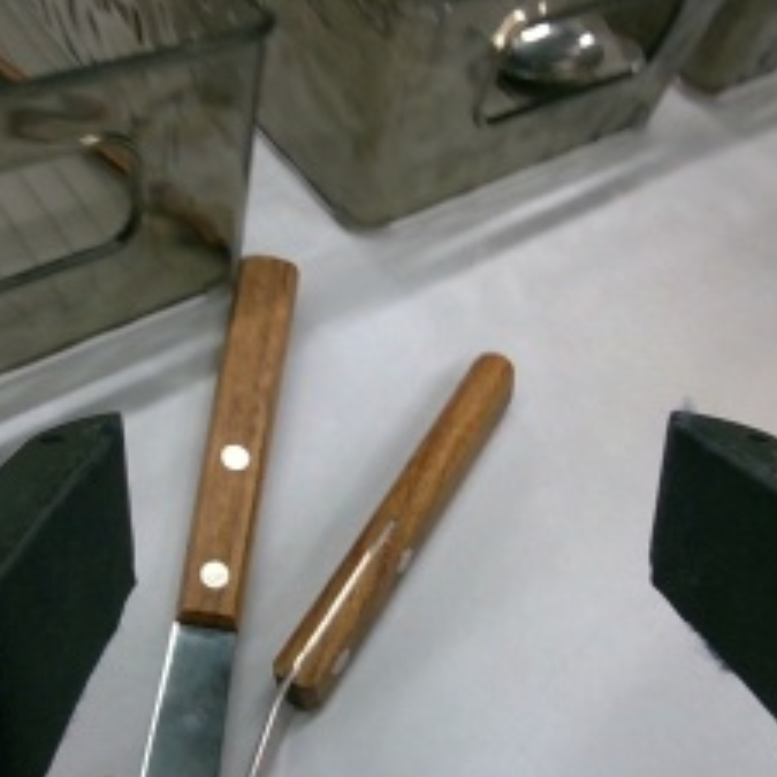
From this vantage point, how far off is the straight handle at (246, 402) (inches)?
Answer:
7.0 inches from the camera.
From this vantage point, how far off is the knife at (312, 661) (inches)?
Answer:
5.8 inches from the camera.
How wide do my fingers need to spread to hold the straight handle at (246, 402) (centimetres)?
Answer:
Roughly 1.4 centimetres.
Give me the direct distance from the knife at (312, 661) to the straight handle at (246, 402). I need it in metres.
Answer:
Somewhere around 0.062 metres.
